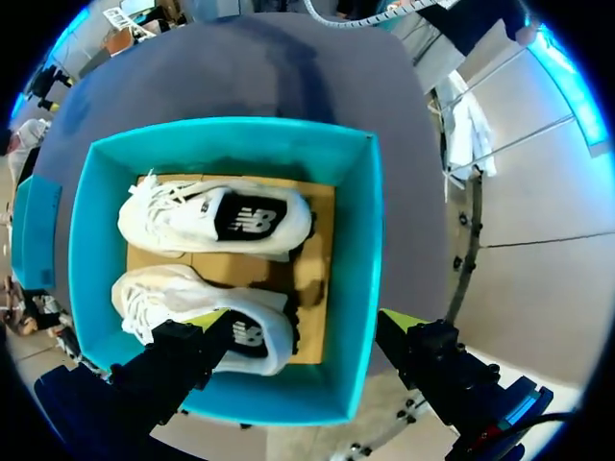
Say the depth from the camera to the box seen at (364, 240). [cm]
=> Roughly 18.6 centimetres.
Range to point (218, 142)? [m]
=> Roughly 0.193 metres.
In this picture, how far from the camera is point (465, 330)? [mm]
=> Roughly 894 millimetres.
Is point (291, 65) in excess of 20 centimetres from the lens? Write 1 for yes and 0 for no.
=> 1
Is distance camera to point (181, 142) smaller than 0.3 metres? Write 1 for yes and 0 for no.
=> 1
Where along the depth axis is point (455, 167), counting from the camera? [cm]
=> Roughly 112.3 centimetres.
